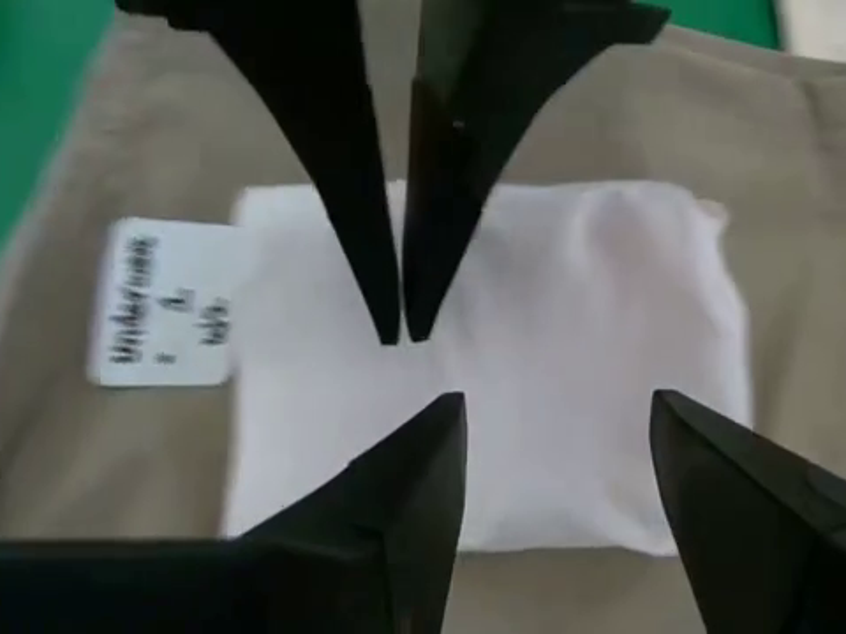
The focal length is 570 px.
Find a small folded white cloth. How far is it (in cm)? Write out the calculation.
Pixel: (545, 302)
Endpoints: (234, 367), (749, 370)
Apparent span = sqrt((749 - 234)^2 + (370 - 367)^2) = 515 px
Actual span ≈ 14.1 cm
Depth = focal length * actual span / apparent span = 570 * 14.1 / 515 = 15.6 cm
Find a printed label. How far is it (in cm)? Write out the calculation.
Pixel: (166, 302)
Endpoints: (158, 387), (176, 220)
Apparent span = sqrt((176 - 158)^2 + (387 - 220)^2) = 168 px
Actual span ≈ 5.0 cm
Depth = focal length * actual span / apparent span = 570 * 5.0 / 168 = 17.0 cm
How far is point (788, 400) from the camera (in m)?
0.170
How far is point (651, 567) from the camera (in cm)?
15.9
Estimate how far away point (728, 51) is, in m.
0.202
